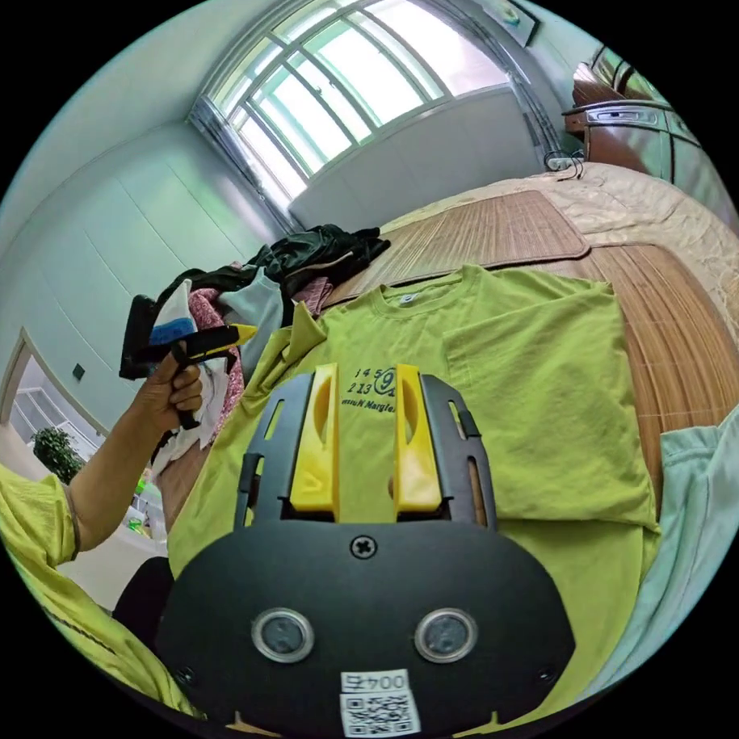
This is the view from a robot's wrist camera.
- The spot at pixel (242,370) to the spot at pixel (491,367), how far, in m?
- Around 0.608 m
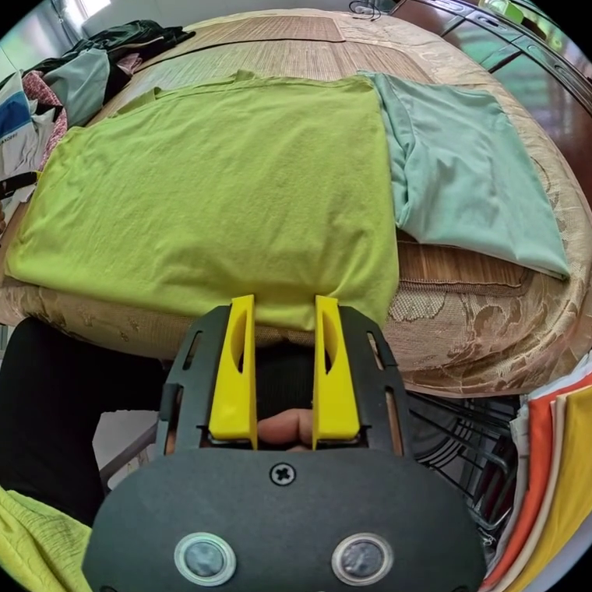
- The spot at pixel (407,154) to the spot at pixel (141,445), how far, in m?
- Around 0.948 m
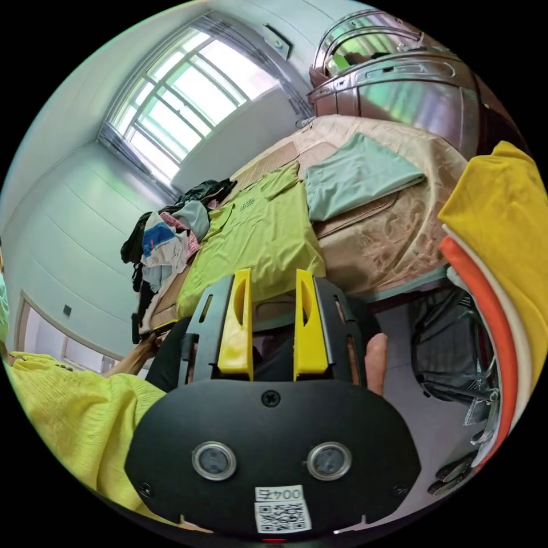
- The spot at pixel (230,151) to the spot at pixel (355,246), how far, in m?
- Around 2.727 m
